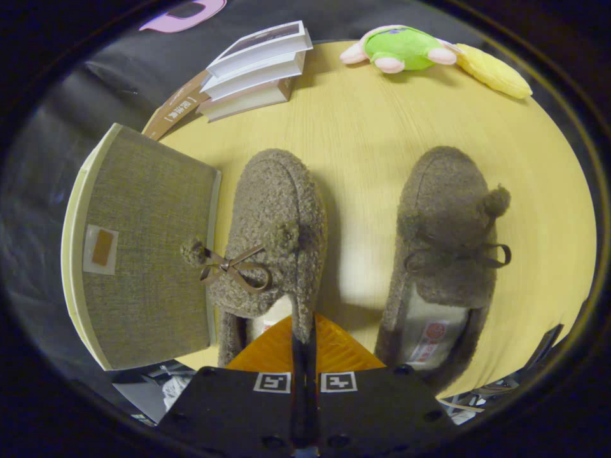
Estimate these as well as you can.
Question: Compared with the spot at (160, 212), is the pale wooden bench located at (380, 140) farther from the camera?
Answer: Yes

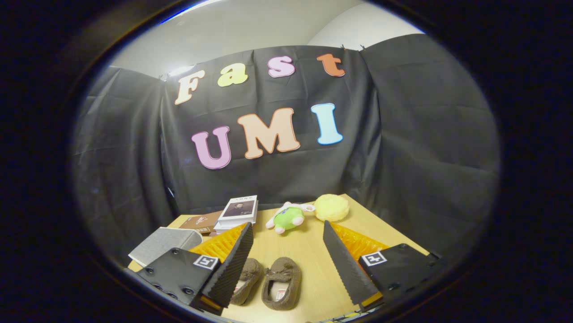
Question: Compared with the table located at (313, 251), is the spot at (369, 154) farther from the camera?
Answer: Yes

